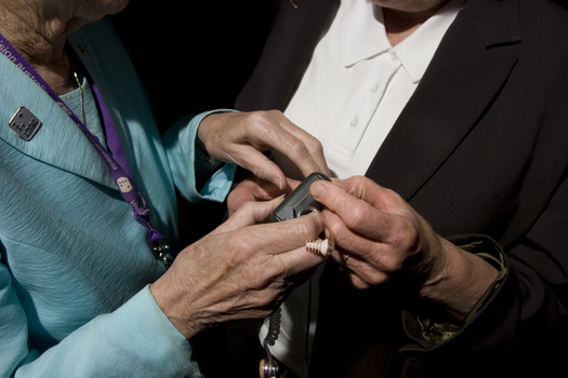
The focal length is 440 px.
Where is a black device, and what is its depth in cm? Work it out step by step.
Location: (298, 200)
Opposite edges: (272, 221), (325, 175)
Span in pixels = √((325 - 272)² + (221 - 175)²) = 70 px
Actual span ≈ 9.5 cm
Depth = focal length · actual span / span in pixels = 440 · 9.5 / 70 = 59.7 cm
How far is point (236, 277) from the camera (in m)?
0.545
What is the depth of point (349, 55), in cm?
77.3
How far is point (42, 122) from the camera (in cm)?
55.2
